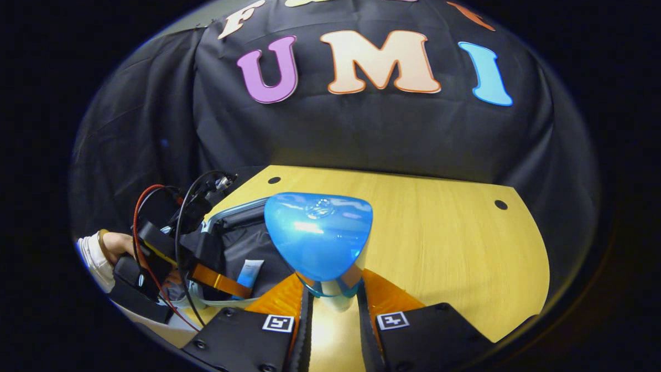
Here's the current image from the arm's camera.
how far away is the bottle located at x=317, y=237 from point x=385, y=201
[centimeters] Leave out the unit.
47.7
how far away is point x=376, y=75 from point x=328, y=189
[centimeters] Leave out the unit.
47.6
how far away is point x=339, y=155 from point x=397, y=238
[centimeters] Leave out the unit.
42.9
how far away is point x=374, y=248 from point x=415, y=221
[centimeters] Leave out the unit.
14.6
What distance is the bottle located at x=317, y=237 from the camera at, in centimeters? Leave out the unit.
6.4
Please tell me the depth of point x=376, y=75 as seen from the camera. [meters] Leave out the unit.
0.454
